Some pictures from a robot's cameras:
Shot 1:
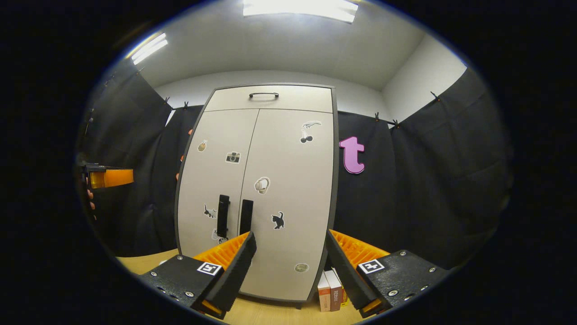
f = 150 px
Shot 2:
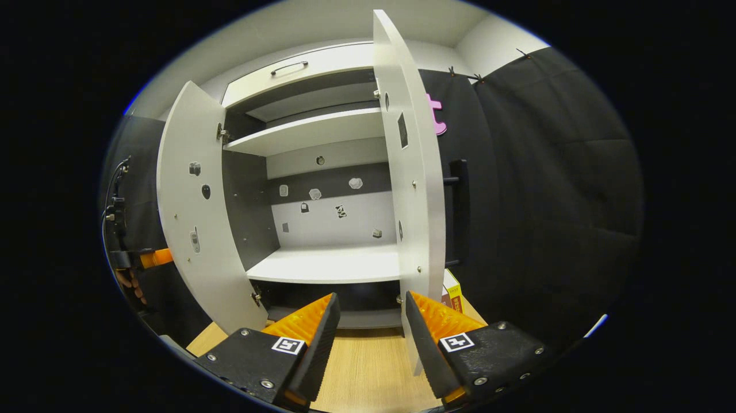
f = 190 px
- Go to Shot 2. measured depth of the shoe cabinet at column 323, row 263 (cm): 53.3
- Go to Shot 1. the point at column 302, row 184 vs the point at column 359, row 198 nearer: point at column 302, row 184
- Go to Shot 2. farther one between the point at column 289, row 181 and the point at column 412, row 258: point at column 289, row 181
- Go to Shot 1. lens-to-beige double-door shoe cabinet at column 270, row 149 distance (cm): 43.3
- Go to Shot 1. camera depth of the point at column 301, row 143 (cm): 43.4
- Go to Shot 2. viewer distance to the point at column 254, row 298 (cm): 43.6
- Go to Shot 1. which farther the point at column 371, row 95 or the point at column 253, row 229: point at column 371, row 95
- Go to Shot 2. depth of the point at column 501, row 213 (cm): 75.8
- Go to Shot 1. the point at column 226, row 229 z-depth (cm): 35.2
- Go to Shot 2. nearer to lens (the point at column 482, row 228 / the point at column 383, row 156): point at column 383, row 156
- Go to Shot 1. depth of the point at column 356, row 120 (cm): 120.4
